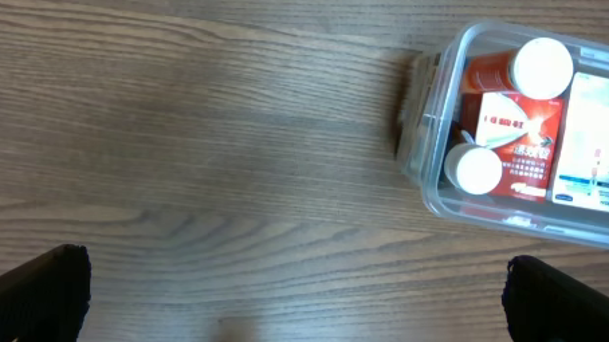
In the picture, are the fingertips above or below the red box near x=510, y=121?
below

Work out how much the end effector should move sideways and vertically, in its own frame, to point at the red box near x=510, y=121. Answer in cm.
right: 17.2, down: 8.4

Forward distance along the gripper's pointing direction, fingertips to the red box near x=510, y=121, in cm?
24.0

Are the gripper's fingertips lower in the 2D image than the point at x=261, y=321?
no

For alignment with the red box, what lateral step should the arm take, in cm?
right: 17.2

